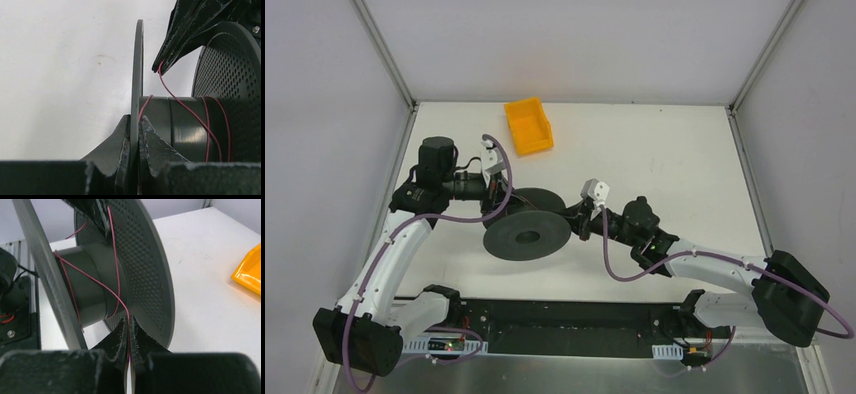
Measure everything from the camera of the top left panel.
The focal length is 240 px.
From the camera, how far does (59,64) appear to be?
1.374 feet

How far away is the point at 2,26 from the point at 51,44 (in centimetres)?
9.5

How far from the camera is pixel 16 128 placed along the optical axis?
1.225 ft

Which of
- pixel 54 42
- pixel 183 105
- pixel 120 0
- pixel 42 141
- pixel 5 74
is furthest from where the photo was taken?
pixel 120 0

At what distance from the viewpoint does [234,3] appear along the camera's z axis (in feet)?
0.618

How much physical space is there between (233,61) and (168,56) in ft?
0.210

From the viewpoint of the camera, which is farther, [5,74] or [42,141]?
[5,74]

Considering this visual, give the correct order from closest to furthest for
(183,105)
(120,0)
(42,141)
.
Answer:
(183,105) < (42,141) < (120,0)

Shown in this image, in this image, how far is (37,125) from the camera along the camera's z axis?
0.379 m

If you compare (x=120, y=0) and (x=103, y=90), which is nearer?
(x=103, y=90)

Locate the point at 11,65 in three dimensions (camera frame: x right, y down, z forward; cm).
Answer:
(-20.2, -5.5, 40.8)

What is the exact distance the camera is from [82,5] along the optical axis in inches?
18.43

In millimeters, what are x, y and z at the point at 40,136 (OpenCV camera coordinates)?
(-140, 61, 373)

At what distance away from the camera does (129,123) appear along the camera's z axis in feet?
0.403

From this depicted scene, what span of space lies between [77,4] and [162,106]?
37.4 cm

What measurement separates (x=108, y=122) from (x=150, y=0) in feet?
0.906

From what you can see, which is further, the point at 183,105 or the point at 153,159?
the point at 183,105

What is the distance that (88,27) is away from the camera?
0.452 metres

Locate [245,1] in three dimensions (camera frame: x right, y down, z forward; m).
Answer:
(0.099, -0.083, 0.196)

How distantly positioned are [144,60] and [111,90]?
8.7cm

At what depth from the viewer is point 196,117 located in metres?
0.166

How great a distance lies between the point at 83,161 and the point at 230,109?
0.136 metres

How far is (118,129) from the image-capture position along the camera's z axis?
0.386 feet
